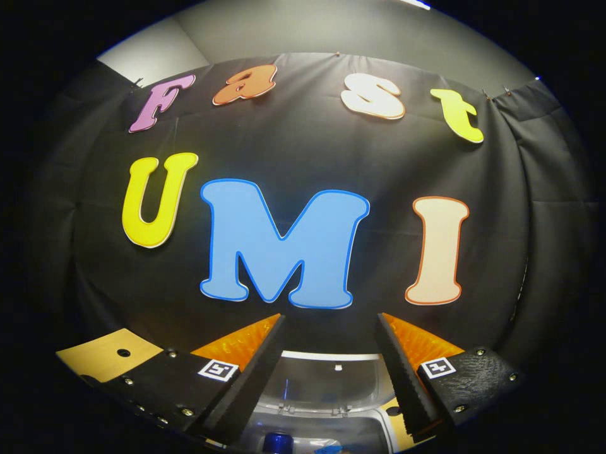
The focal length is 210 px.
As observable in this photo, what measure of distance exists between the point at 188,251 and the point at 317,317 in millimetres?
337

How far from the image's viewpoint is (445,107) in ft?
1.297

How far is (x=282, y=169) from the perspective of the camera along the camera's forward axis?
41.3cm

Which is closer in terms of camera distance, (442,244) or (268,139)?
(442,244)

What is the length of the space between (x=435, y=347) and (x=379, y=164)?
414mm

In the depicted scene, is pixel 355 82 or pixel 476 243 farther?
pixel 355 82

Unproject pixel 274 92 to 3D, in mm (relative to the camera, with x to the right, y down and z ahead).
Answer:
(-98, -429, 442)

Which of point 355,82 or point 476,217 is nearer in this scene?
point 476,217

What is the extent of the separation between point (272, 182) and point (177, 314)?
18.17 inches

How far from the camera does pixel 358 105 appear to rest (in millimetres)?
419

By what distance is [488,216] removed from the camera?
36.1 centimetres

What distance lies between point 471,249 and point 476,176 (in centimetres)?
23.0

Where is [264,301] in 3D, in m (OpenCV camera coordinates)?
(-0.085, 0.176, 0.394)

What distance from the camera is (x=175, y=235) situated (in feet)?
1.375

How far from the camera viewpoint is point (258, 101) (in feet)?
1.448

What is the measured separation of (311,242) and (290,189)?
13.0 cm

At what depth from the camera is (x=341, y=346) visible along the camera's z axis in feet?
1.237

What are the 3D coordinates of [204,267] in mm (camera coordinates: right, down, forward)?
(-227, 99, 408)

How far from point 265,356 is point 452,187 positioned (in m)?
0.518

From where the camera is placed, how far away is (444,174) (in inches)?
15.13

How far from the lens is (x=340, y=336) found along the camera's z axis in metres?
0.379
